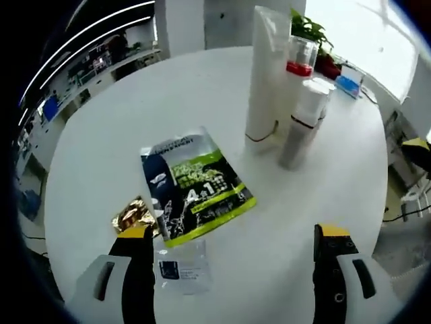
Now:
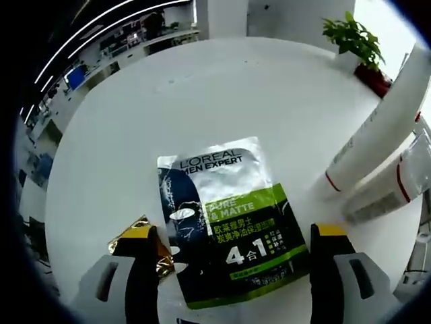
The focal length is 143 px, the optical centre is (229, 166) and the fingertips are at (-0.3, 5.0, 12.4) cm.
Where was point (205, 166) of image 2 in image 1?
[170, 148]
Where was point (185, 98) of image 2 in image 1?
[153, 110]
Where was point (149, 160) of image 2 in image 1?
[132, 153]
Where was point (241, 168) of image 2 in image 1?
[193, 145]
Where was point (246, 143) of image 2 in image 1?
[195, 131]
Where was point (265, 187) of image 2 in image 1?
[210, 152]
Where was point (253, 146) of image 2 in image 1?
[200, 132]
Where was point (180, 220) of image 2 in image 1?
[157, 182]
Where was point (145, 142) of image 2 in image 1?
[128, 143]
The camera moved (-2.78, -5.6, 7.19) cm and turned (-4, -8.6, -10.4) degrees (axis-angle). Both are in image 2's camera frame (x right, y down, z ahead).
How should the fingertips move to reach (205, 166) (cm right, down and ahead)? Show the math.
Match in image 1: (170, 148)
Lens distortion: too large to triangulate
Depth by eye ≈ 14.5 cm
Right of the camera = (x - centre x) * depth / focal length = (205 - 229) * 14.5 / 143 = -2.4 cm
Down from the camera = (y - centre y) * depth / focal length = (166 - 166) * 14.5 / 143 = 0.0 cm
From the fingertips = (right, down, depth) - fingertips = (-2.4, 0.0, 14.5) - (-0.3, 5.0, 12.4) = (-2.1, -5.0, 2.1) cm
If I closed now, would that point be between the fingertips? no
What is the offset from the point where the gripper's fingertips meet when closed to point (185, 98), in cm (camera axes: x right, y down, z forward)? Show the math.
Match in image 1: (153, 110)
Lens distortion: too large to triangulate
Depth by eye ≈ 21.7 cm
Right of the camera ≈ -7.5 cm
Down from the camera ≈ -11.7 cm
From the fingertips = (right, down, depth) - fingertips = (-7.5, -11.7, 21.7) - (-0.3, 5.0, 12.4) = (-7.2, -16.7, 9.3) cm
If I closed now, would that point be between the fingertips? no
